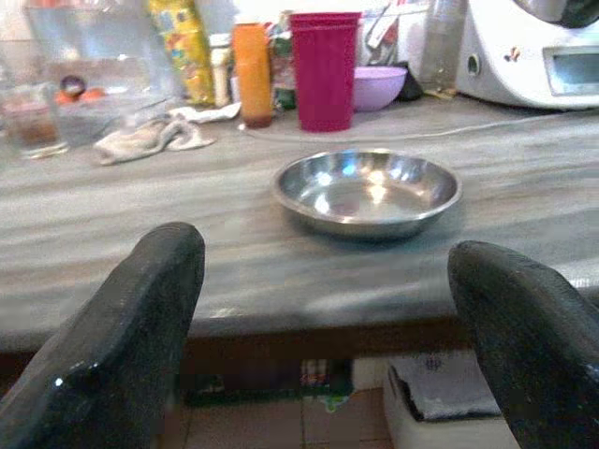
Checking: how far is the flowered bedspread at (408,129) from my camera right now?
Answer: There isn't a flowered bedspread in this view.
How far is the shallow round steel dish at (366,191) from me, looking through this camera?
Answer: From the viewpoint of this photo, the shallow round steel dish at (366,191) is 35.0 cm away.
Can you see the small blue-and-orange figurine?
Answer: No
The spot at (222,427) and the spot at (418,365): which is further from the camera?
Answer: Comparing how far the spot at (222,427) and the spot at (418,365) are from the camera, the farther is the spot at (222,427).
How far off is the spot at (259,293) from whoever took this picture?
Answer: The spot at (259,293) is at a depth of 24.2 cm.
